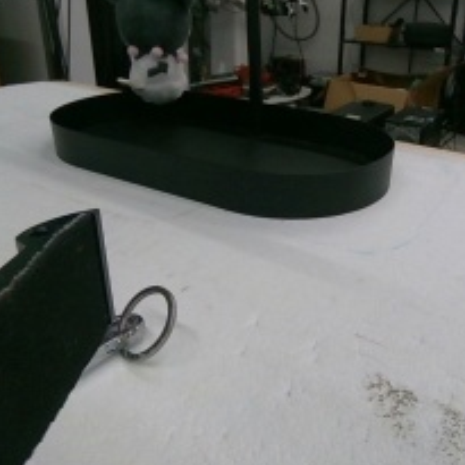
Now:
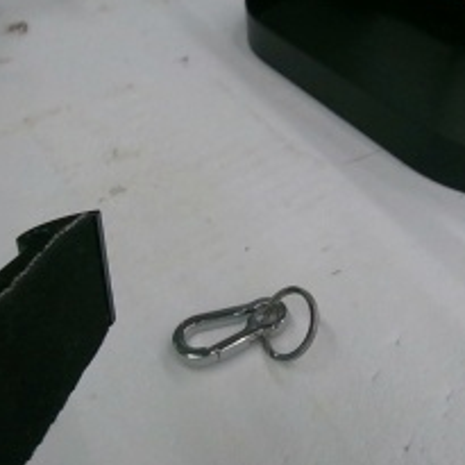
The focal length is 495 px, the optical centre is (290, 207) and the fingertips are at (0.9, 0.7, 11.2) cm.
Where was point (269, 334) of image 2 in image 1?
[127, 342]
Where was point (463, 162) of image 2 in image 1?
[277, 189]
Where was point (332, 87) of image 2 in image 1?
[149, 164]
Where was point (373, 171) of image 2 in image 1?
[199, 219]
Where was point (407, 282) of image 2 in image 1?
[252, 281]
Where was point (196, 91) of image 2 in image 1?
[7, 193]
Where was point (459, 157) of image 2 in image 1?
[272, 186]
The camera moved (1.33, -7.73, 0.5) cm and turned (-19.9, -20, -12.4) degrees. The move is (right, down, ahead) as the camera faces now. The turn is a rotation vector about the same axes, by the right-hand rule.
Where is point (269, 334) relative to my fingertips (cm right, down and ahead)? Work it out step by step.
In image 1: (127, 342)
Lens distortion: small
Corrected for the turn = (127, 342) rotated by (19.9, 20, 12.4) degrees = (302, 147)
Disparity in y = 147 − 334 = -187 px
Pixels from centre = 147 − 207 = -60 px
Depth = (focal length × move down − pixels from centre × move ahead) ÷ disparity = (495 × (-7.73) − (-60) × 0.5) ÷ (-187) = (-3826.35 − (-30)) ÷ (-187) = -3796.35 ÷ (-187) = 20.3 cm
Right of the camera = (x − centre x) × depth ÷ focal length = (269 − 290) × 20.3 ÷ 495 = -0.9 cm
Down from the camera = (y − centre y) × depth ÷ focal length = (334 − 207) × 20.3 ÷ 495 = 5.2 cm
Offset = (right, down, depth) − fingertips = (-0.9, 5.2, 20.3) − (0.9, 0.7, 11.2) = (-1.8, 4.5, 9.1) cm
If I closed now, would that point be between the fingertips? no
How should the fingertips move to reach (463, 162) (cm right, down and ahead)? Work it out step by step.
In image 1: (277, 189)
Lens distortion: small
Corrected for the turn = (277, 189) rotated by (19.9, 20, 12.4) degrees = (488, 18)
Disparity in y = 18 − 162 = -144 px
Pixels from centre = 18 − 207 = -189 px
Depth = (focal length × move down − pixels from centre × move ahead) ÷ disparity = (495 × (-7.73) − (-189) × 0.5) ÷ (-144) = (-3826.35 − (-94.5)) ÷ (-144) = -3731.85 ÷ (-144) = 25.9 cm
Right of the camera = (x − centre x) × depth ÷ focal length = (463 − 290) × 25.9 ÷ 495 = 9.1 cm
Down from the camera = (y − centre y) × depth ÷ focal length = (162 − 207) × 25.9 ÷ 495 = -2.4 cm
Offset = (right, down, depth) − fingertips = (9.1, -2.4, 25.9) − (0.9, 0.7, 11.2) = (8.2, -3.1, 14.7) cm
If I closed now, would that point be between the fingertips? no
